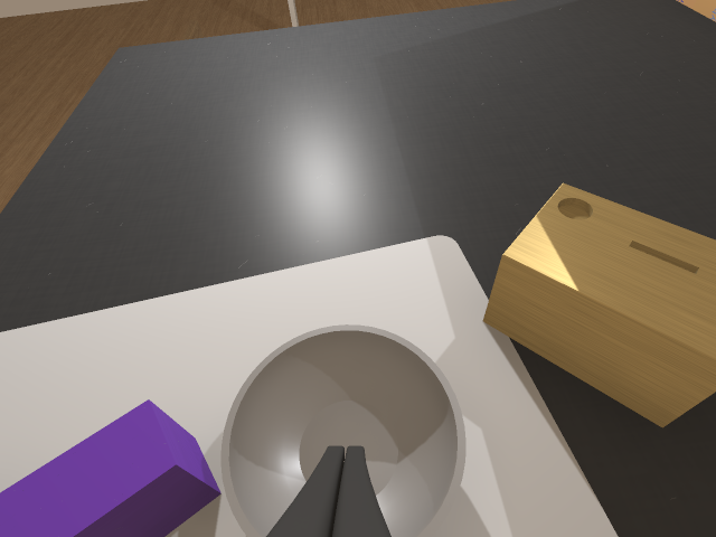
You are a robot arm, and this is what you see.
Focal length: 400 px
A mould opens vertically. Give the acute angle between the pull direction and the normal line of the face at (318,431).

0 deg

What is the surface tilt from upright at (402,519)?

47 deg

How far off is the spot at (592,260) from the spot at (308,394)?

16.5 cm

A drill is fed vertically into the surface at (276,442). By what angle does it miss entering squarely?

36 deg

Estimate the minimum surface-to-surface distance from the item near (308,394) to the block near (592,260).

5.9 cm

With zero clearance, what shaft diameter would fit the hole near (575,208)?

1.8 cm

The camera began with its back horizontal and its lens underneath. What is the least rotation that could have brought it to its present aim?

40 deg

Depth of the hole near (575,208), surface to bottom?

0.6 cm

